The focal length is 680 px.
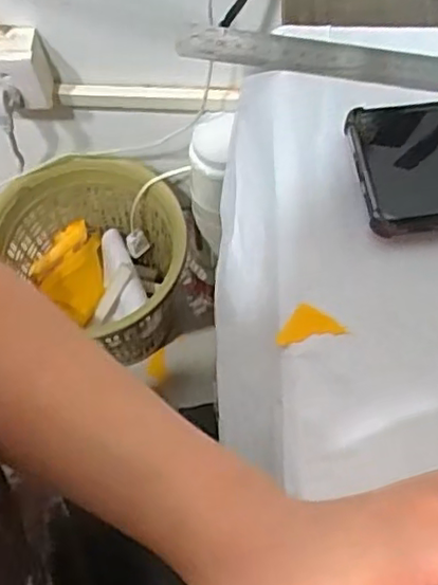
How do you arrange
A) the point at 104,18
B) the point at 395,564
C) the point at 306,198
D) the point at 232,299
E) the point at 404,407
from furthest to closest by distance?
the point at 104,18
the point at 232,299
the point at 306,198
the point at 404,407
the point at 395,564

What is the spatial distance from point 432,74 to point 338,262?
0.489 feet

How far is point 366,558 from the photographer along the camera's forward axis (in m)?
0.200

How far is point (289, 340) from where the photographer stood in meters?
0.342

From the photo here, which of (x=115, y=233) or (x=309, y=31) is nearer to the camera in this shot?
(x=309, y=31)

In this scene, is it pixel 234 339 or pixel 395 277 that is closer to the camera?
pixel 395 277

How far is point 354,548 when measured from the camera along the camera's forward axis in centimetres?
20.5

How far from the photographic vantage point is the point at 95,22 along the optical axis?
690 millimetres

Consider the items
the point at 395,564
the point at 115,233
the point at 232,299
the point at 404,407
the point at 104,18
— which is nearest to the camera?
the point at 395,564

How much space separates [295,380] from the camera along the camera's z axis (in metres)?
0.340

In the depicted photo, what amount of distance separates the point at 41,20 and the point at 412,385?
1.904 ft

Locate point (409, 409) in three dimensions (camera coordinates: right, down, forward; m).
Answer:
(0.093, 0.057, 0.330)

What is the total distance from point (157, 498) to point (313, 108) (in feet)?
0.806

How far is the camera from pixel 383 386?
0.334 m

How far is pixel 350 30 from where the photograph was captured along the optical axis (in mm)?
414

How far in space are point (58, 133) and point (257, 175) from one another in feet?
1.840

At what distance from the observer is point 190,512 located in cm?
24.2

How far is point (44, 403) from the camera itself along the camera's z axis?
280mm

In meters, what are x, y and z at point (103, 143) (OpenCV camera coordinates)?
(-0.148, -0.192, 0.865)

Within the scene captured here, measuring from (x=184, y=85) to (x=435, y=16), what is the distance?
0.391 meters

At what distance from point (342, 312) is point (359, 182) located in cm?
7.6

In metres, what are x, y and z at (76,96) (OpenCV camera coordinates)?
(-0.168, -0.232, 0.794)
